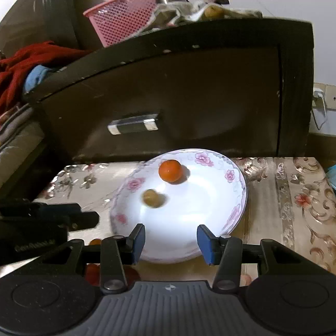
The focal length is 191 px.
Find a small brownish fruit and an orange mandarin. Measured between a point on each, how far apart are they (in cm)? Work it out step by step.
Small brownish fruit: pixel (151, 197), depth ≈ 26.5 cm
Orange mandarin: pixel (170, 170), depth ≈ 27.7 cm
Gap across the image ≈ 4.7 cm
Depth gap = 27.7 - 26.5 = 1.2 cm
Straight-line distance = √(gap across the image² + depth gap²) = √(4.7² + 1.2²) = 4.9 cm
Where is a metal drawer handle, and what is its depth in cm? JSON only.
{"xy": [133, 124], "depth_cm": 28.9}
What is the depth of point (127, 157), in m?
0.373
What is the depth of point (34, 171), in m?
0.401
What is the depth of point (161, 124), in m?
0.296
